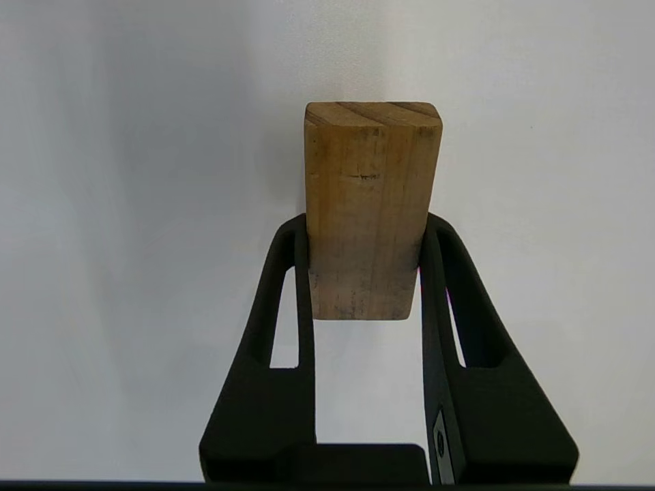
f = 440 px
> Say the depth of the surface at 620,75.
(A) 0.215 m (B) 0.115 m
A
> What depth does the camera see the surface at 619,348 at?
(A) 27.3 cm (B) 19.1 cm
A
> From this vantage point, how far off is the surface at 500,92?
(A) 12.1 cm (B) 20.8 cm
B
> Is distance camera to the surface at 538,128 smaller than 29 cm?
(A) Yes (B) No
A
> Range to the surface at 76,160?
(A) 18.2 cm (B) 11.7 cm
A
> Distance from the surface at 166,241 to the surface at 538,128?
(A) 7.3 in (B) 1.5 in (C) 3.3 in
A
